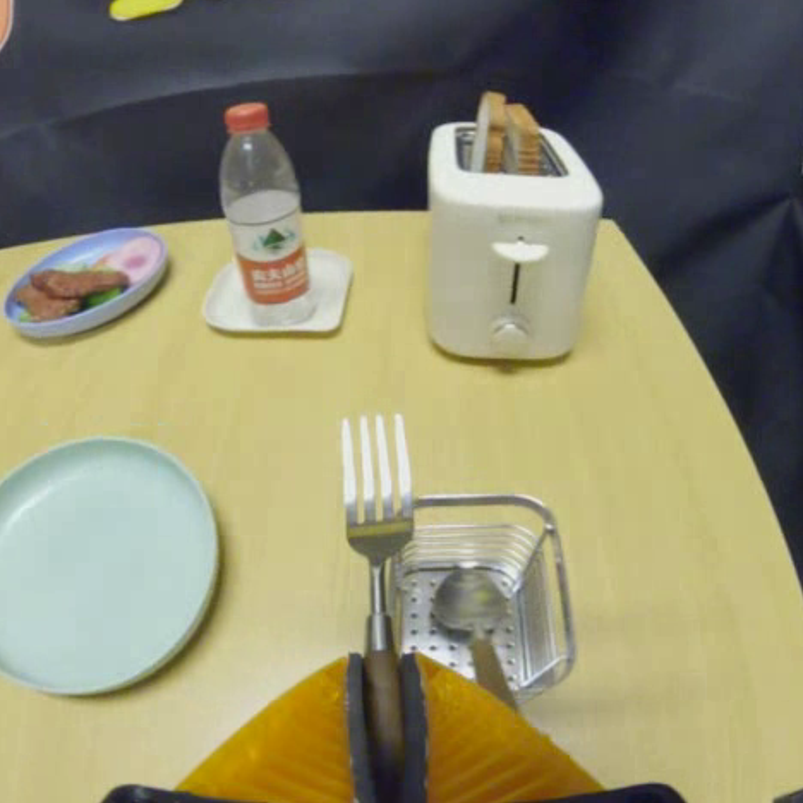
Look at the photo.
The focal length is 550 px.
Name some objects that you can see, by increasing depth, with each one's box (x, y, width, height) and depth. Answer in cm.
- metal spoon: [432, 568, 81, 69], 27.5 cm
- metal wire basket: [389, 494, 186, 206], 30.8 cm
- white toaster: [427, 124, 175, 236], 36.1 cm
- plastic water bottle: [220, 101, 96, 227], 37.6 cm
- blue plate: [3, 228, 165, 110], 58.5 cm

